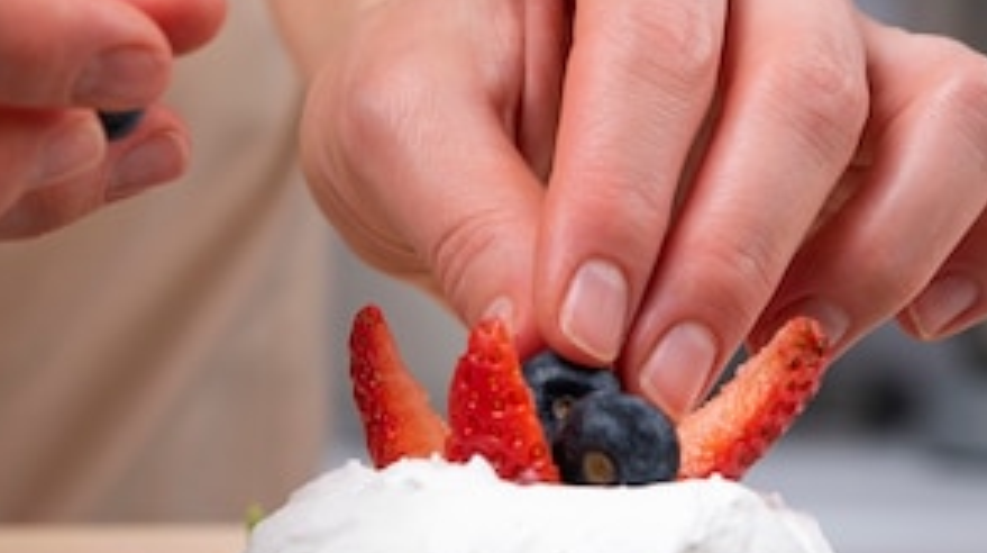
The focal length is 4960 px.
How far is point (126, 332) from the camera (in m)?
0.93
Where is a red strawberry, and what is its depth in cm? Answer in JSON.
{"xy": [389, 396], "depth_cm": 63.7}
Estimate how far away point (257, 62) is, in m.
0.94
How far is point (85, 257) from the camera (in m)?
0.92
